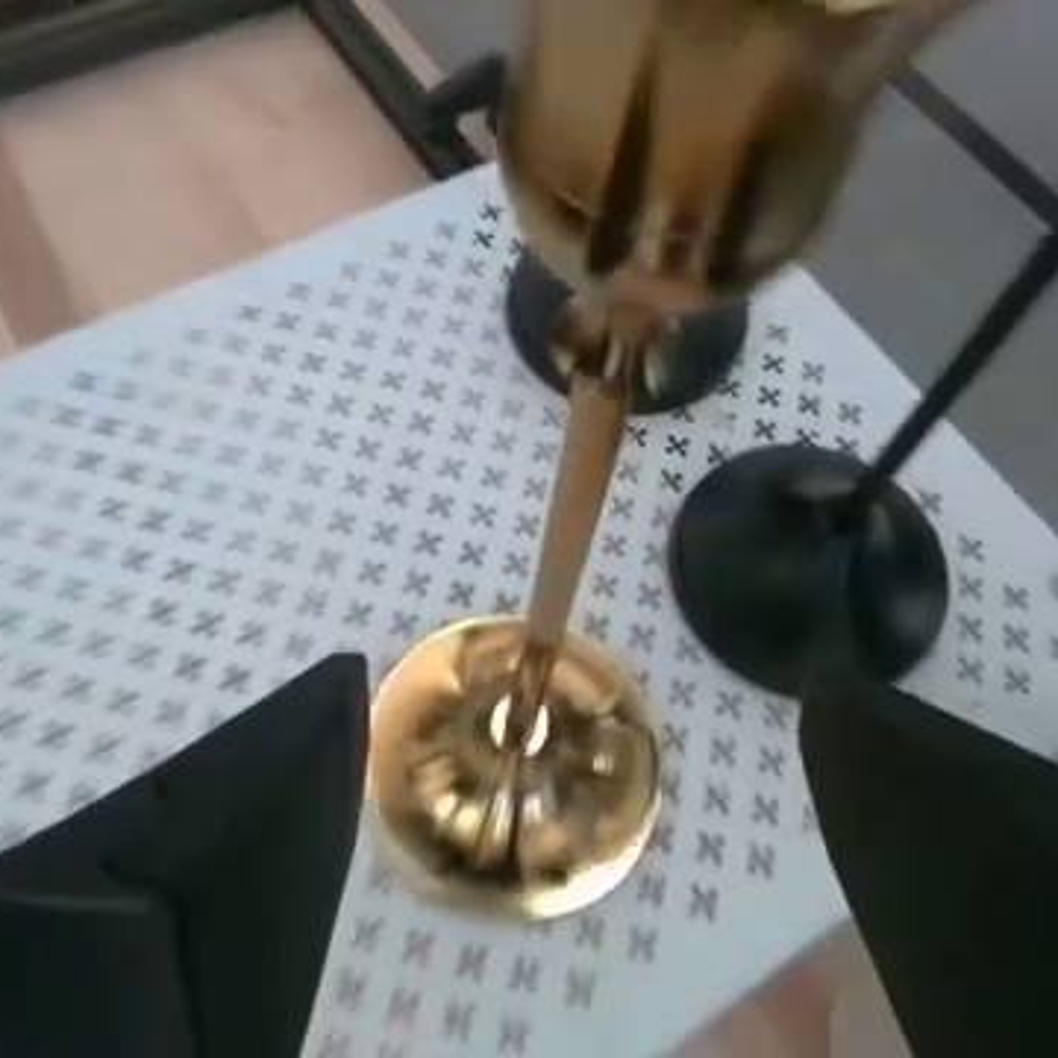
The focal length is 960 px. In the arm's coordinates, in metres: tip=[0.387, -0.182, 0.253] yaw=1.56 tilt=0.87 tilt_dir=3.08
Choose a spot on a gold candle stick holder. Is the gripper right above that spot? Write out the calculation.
Gold candle stick holder: at (512, 771)
Where the gripper would land: (524, 866)
Offset right in the picture ≈ -0.003 m
Offset up in the picture ≈ 0.017 m
Picture right, in the arm's axes = (cos(yaw), sin(yaw)) = (cos(1.56), sin(1.56)) = (0.011, 1.000)
Picture up, in the arm's axes = (-sin(yaw), cos(yaw)) = (-1.000, 0.011)
Move = offset right * picture right + offset up * picture up = -0.003 * (0.011, 1.000) + 0.017 * (-1.000, 0.011) = (-0.017, -0.003) m
Goal = tip + move = (0.387, -0.182) + (-0.017, -0.003) = (0.370, -0.185) m
Distance to move = sqrt((-0.017)^2 + (-0.003)^2) = 0.017 m
Lined up (within 0.02 m)? 0.017 < 0.02, so yes
